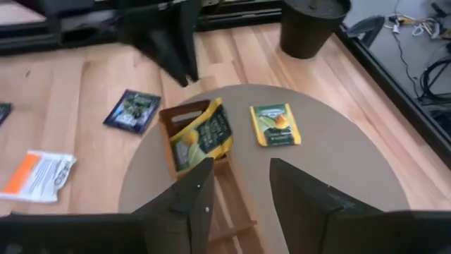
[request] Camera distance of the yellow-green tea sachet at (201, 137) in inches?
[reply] 11.3 in.
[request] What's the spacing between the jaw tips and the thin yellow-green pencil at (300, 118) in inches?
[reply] Not visible.
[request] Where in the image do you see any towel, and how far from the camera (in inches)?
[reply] Not in frame.
